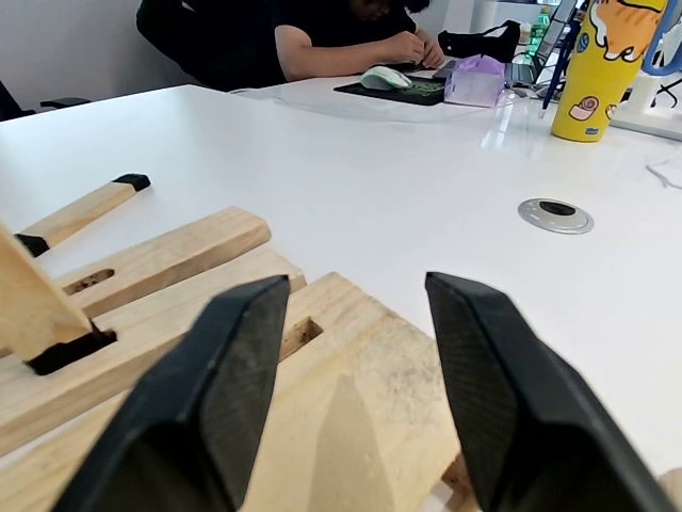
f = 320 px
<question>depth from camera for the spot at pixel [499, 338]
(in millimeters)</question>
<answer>I'd say 64 mm.</answer>
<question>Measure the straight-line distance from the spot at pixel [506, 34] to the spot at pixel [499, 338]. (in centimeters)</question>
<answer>approx 131.8 cm</answer>
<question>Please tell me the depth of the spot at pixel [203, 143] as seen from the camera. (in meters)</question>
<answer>Depth: 0.423 m.</answer>
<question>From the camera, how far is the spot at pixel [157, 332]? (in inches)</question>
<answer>The depth is 6.2 in.</answer>
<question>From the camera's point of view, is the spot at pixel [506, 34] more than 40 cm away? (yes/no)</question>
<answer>Yes.</answer>
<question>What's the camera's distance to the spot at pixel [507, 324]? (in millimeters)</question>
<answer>Looks like 67 mm.</answer>
